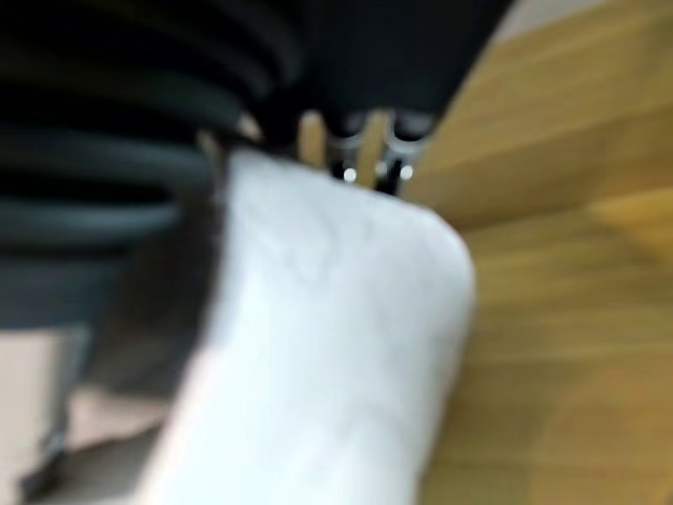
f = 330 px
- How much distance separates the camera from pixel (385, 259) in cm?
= 8.0
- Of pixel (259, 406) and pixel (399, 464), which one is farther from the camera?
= pixel (399, 464)
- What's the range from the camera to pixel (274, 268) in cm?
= 6.2
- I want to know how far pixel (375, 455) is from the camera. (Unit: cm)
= 8.1
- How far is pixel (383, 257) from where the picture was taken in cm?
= 7.9
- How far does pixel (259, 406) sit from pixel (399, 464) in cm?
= 5.0
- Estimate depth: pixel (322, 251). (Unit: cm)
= 6.9
